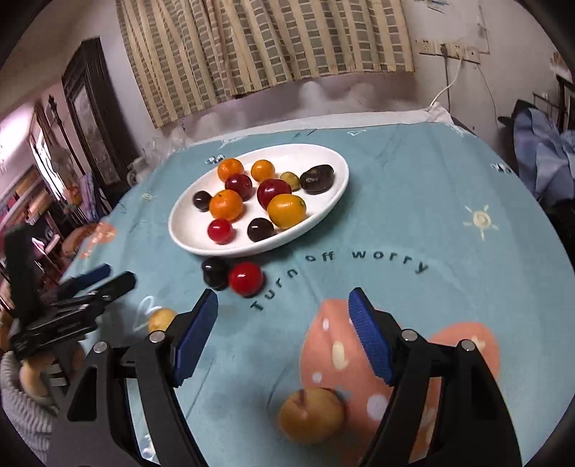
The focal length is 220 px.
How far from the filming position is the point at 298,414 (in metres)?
0.096

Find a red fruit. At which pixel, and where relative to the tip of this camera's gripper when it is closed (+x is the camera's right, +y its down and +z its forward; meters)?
[246, 279], offset (-0.035, 0.004, 0.063)

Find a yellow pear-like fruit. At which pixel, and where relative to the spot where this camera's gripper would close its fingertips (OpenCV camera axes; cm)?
(311, 414), offset (1.4, 6.5, -3.6)

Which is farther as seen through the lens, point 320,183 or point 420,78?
point 420,78

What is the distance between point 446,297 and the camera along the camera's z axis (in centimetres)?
13.3

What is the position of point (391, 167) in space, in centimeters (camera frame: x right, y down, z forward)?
(15.5, -9.6, 28.2)

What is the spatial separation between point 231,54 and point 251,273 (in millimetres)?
995

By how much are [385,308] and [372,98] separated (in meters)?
1.022

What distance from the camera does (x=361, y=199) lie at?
25.6 centimetres

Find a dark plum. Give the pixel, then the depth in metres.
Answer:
(215,271), 0.206 metres

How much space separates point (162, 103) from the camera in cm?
101.4

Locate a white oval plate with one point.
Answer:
(334, 194)

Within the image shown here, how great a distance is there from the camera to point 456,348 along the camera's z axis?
0.061 m

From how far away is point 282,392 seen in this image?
126 mm

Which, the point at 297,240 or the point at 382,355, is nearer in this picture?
the point at 382,355

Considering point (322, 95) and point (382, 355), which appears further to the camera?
point (322, 95)

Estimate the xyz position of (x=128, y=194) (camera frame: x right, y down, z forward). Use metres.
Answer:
(-0.453, -0.116, 0.517)

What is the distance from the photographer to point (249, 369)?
0.145m

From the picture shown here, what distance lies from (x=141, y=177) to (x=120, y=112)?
81.1 cm

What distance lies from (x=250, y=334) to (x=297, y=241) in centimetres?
10.7

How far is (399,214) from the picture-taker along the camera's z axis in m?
0.217
